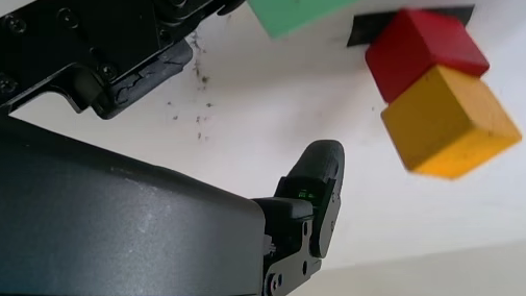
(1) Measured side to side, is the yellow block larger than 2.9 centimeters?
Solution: yes
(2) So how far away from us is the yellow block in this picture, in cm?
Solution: 22.1 centimeters
